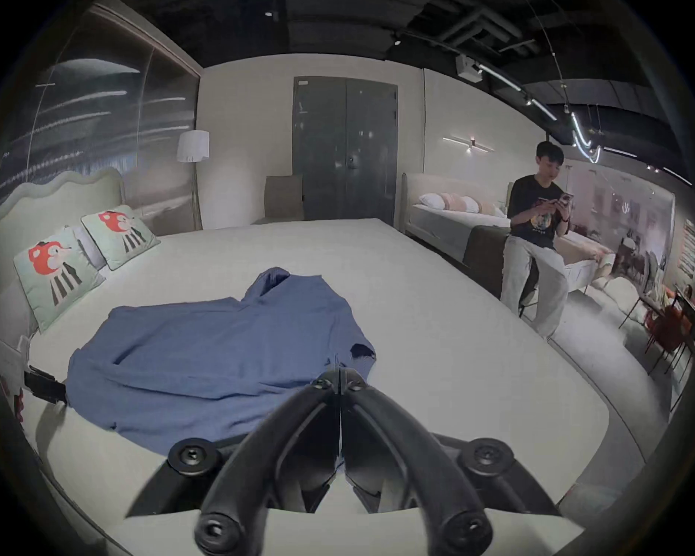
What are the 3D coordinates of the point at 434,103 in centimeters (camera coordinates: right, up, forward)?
(131.5, 264.1, 228.3)

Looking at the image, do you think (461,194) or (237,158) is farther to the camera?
(461,194)

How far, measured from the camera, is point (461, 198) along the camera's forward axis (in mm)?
2508

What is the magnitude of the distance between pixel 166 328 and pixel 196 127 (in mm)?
3148

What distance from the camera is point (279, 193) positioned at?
5.968 feet

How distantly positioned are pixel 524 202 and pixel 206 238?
1928 mm

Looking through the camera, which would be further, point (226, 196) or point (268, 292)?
point (226, 196)

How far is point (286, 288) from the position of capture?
18.65 inches

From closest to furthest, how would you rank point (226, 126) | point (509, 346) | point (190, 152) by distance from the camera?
1. point (509, 346)
2. point (190, 152)
3. point (226, 126)

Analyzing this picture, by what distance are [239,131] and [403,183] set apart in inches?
92.99

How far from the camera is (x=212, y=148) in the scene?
2068 mm

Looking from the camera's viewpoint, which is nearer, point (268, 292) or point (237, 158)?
point (268, 292)

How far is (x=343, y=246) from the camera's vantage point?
815 mm

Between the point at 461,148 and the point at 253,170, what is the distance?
3155mm

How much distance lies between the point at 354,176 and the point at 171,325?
9.189ft

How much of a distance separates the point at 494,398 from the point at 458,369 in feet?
0.247

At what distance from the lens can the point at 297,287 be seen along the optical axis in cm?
48.6

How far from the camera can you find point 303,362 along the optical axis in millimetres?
287

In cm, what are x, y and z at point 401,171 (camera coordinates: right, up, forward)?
(78.3, 153.3, 272.1)

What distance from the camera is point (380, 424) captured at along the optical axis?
0.212 feet

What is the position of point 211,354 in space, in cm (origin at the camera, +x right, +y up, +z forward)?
(-22.1, -12.5, 28.2)

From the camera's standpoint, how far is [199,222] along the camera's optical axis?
7.602 ft

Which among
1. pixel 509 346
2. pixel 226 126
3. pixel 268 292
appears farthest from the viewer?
pixel 226 126
